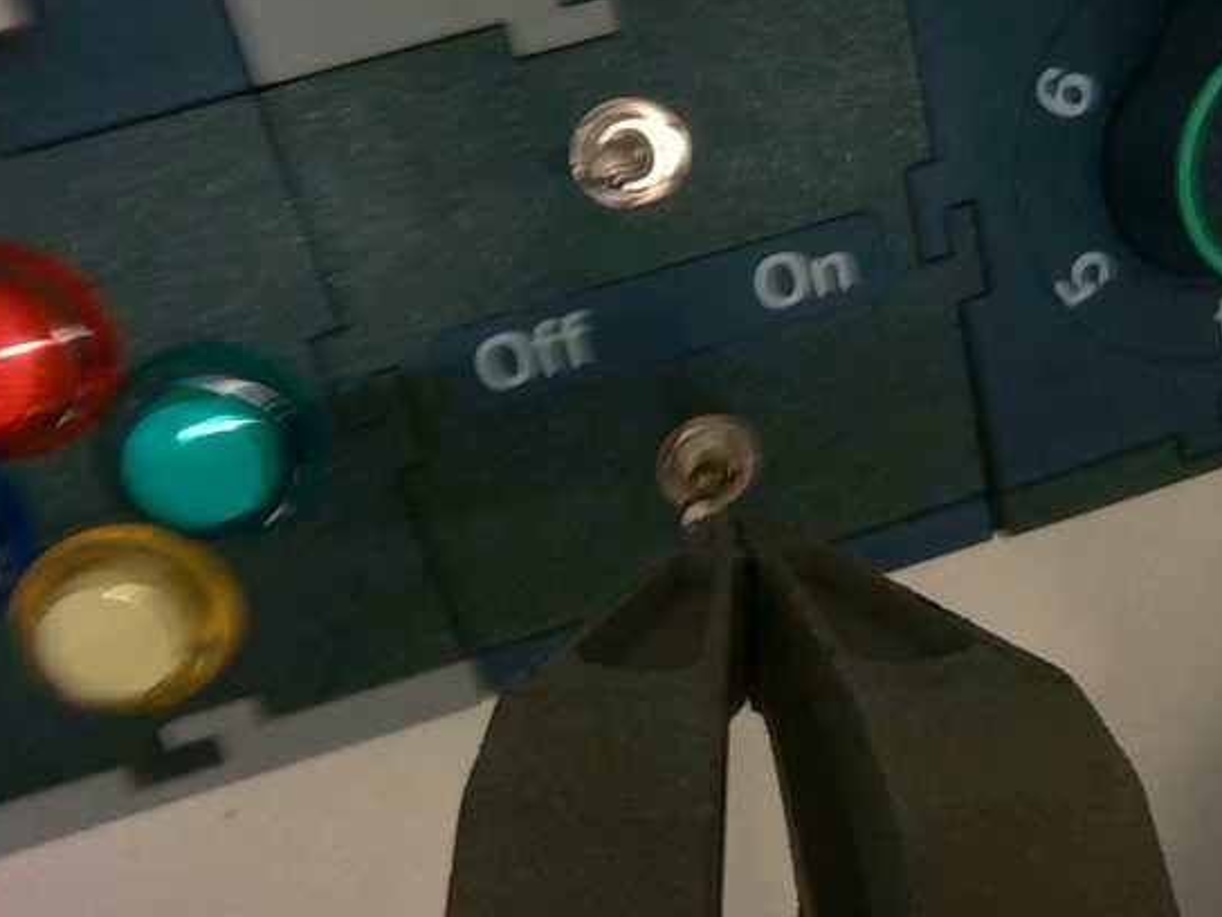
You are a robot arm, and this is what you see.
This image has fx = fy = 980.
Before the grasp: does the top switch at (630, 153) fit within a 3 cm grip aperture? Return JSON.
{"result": true}
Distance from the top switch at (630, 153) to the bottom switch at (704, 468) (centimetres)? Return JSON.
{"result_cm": 5.3}
